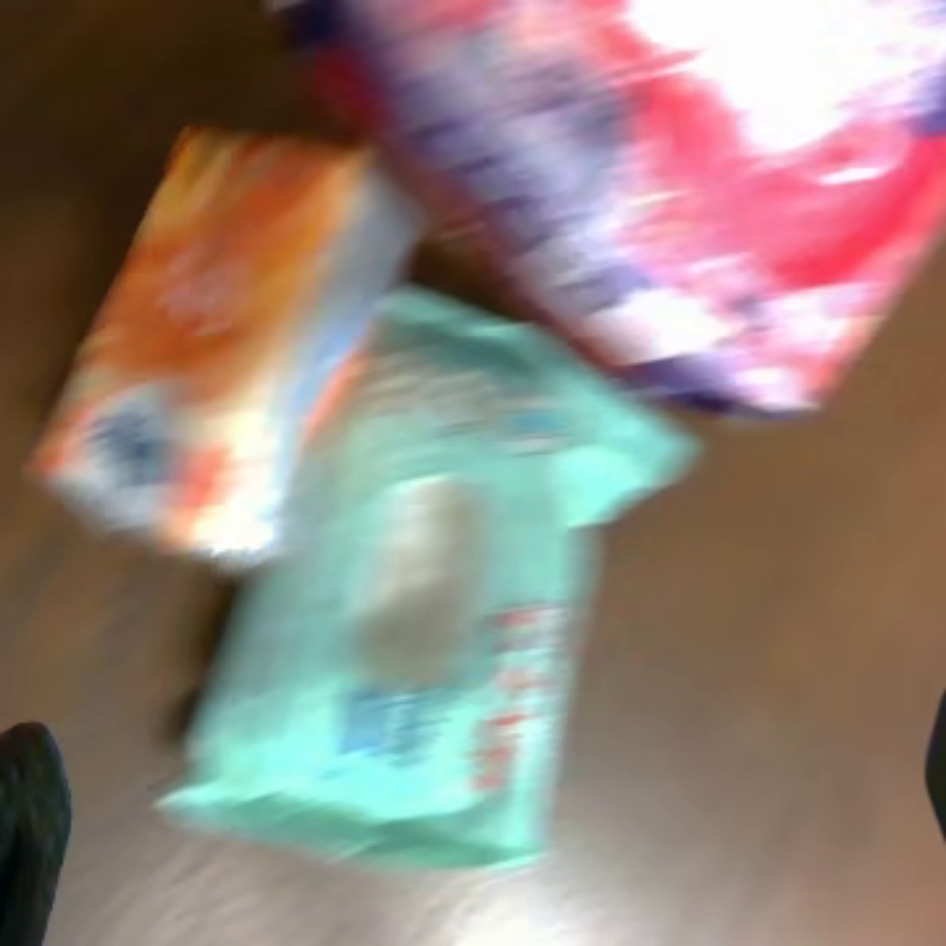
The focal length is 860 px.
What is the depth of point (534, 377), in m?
0.180
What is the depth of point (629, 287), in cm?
16.9
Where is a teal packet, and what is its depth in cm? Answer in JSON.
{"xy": [382, 721], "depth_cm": 17.3}
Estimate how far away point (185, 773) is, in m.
0.196
